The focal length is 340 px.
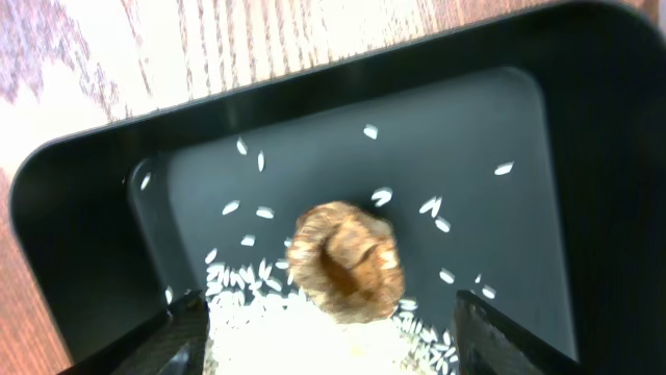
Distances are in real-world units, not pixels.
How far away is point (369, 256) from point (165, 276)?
92mm

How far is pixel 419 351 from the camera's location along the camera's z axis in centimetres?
14.6

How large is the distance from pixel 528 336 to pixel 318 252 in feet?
0.22

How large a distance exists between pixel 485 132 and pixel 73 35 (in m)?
0.16

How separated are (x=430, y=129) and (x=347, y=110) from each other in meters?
0.03

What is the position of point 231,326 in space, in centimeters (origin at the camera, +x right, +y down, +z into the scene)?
(-4.5, 6.1, 14.8)

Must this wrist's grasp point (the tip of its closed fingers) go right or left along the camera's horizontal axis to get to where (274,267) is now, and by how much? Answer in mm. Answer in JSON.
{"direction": "left", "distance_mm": 24}

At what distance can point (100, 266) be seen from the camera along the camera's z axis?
12.3 cm

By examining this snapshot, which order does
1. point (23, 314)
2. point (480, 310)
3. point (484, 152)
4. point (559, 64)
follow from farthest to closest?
1. point (23, 314)
2. point (484, 152)
3. point (559, 64)
4. point (480, 310)

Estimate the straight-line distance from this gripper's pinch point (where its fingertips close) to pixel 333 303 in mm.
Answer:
22

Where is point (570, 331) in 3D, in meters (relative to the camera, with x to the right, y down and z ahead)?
(0.100, 0.061, 0.141)

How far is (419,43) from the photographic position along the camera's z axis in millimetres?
88

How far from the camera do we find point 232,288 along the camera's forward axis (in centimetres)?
14.5

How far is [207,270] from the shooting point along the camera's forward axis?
0.472 feet

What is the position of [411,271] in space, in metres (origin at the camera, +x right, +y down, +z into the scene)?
(0.032, 0.034, 0.140)

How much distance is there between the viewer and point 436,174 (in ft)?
0.43

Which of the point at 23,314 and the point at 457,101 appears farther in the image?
the point at 23,314

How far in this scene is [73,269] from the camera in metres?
0.11

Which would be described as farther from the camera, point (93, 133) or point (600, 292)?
point (600, 292)

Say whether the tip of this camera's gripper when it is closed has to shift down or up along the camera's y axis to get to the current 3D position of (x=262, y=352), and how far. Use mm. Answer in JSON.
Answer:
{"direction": "down", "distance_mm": 40}

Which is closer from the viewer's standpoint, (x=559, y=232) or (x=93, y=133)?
(x=93, y=133)

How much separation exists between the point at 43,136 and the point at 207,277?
89 millimetres

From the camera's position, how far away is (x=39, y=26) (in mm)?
130

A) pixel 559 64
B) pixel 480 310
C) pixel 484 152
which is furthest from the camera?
pixel 484 152

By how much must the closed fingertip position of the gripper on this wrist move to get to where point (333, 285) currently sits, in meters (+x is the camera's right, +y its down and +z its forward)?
(0.001, 0.000, 0.022)

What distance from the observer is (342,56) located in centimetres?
12.6

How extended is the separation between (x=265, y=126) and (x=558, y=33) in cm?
10.0
